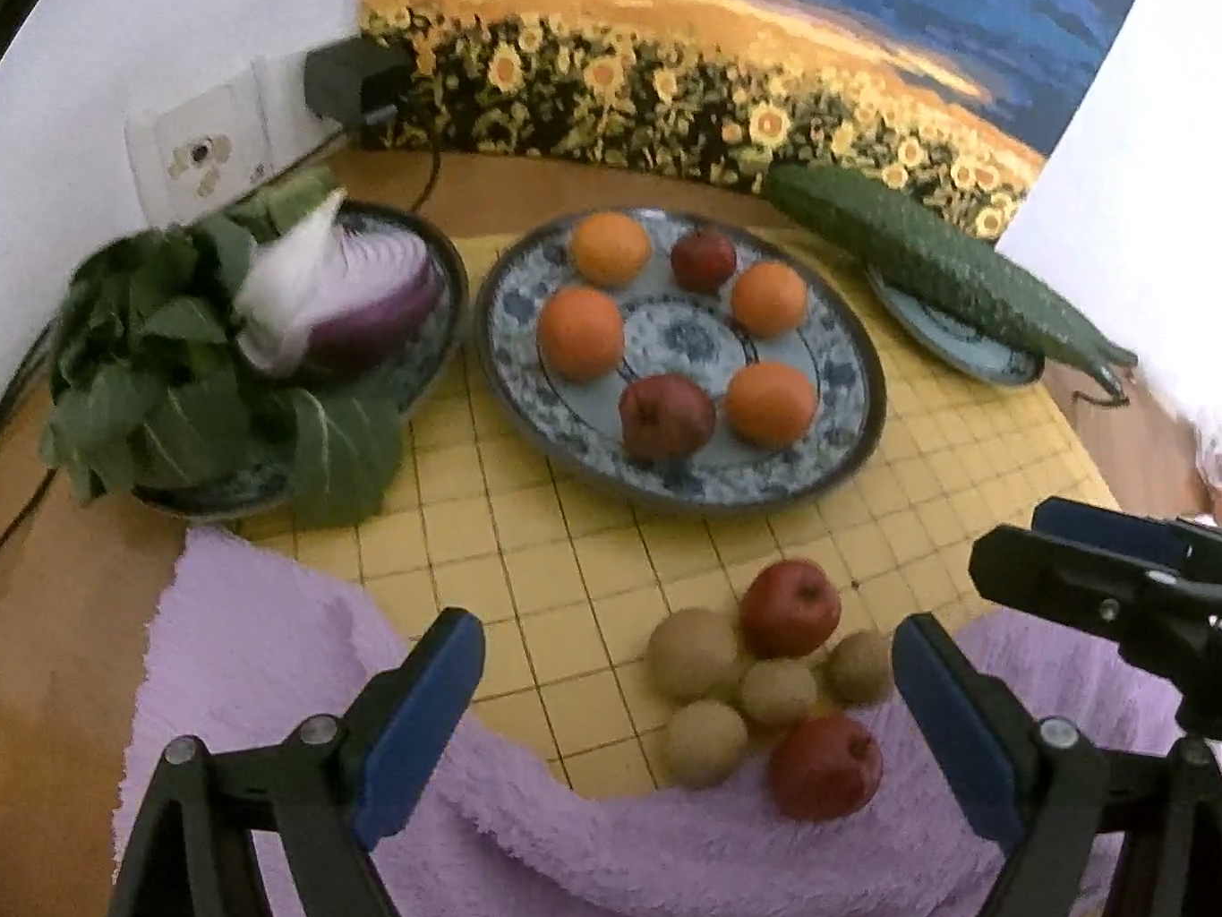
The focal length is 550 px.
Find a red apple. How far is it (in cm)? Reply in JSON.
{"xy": [790, 611], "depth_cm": 15.4}
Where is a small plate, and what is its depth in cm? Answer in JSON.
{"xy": [959, 344], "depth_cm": 30.5}
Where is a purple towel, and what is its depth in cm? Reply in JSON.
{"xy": [546, 902], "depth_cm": 10.5}
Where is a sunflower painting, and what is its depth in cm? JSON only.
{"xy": [914, 21], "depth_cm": 23.8}
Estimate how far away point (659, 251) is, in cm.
26.4
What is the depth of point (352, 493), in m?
0.150
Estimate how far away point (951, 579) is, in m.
0.208
